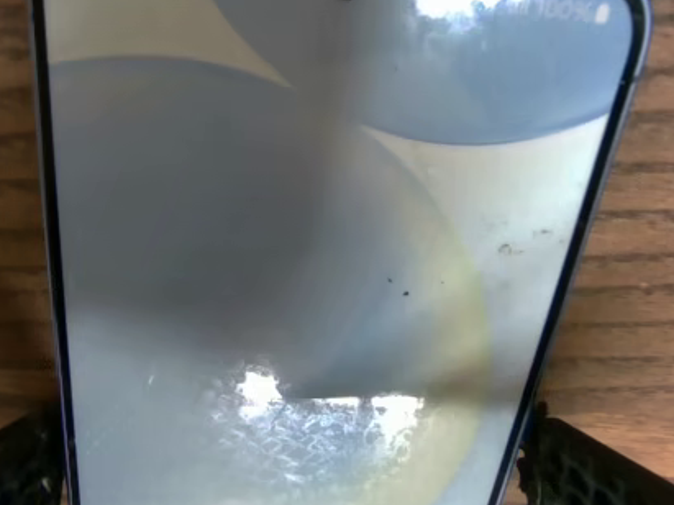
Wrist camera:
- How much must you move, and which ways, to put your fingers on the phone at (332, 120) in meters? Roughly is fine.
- 0.01 meters to the right / 0.06 meters up / 0.00 meters back
